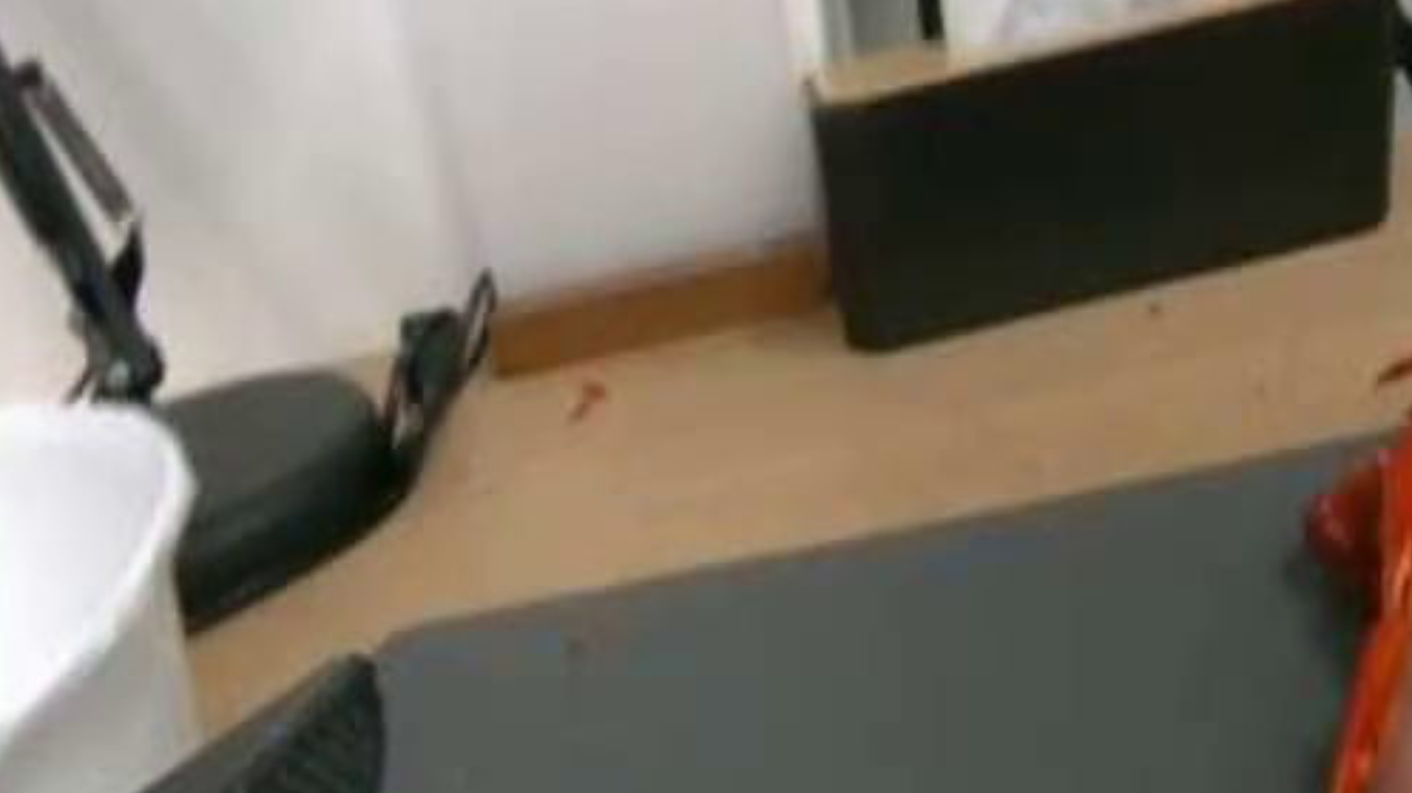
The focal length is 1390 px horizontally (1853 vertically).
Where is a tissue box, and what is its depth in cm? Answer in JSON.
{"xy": [1197, 137], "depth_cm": 53.9}
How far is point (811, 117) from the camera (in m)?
0.53
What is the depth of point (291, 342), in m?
0.67
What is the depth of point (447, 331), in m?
0.60
